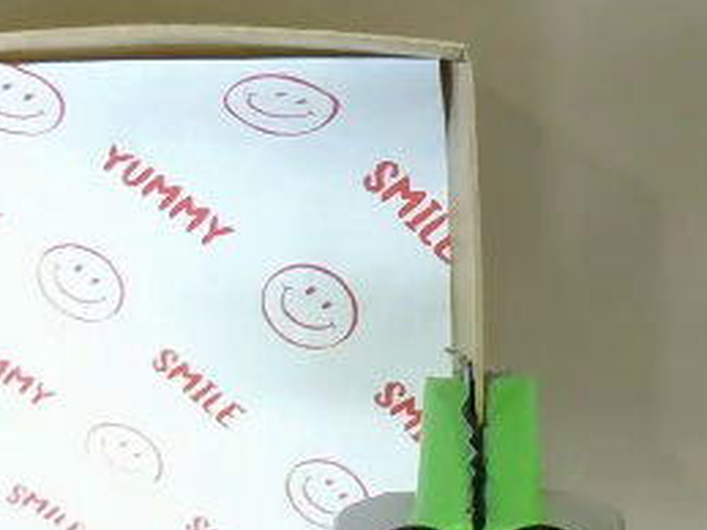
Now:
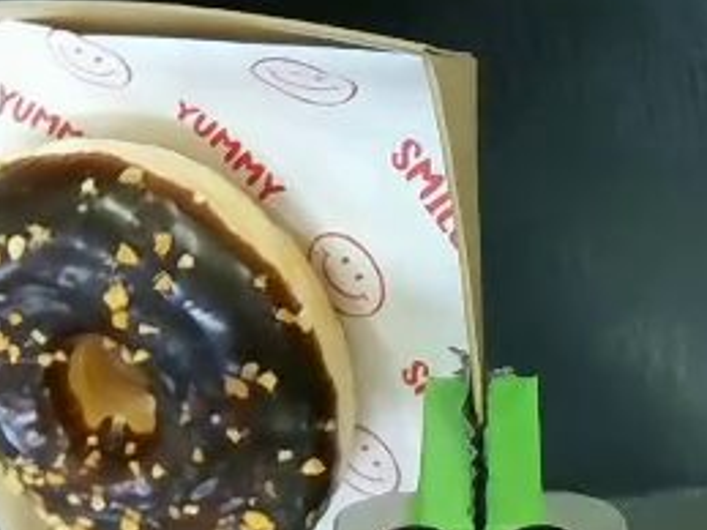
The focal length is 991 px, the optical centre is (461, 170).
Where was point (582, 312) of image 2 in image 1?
out of view
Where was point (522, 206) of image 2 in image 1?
out of view
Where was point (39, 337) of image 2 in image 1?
out of view
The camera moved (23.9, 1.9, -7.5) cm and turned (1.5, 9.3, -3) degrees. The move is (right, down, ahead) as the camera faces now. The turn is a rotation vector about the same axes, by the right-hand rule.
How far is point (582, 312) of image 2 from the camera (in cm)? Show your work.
In image 1: out of view, so can't triangulate
Estimated depth ≈ 25.6 cm
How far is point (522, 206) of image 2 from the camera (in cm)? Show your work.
In image 1: out of view, so can't triangulate
Estimated depth ≈ 24.5 cm
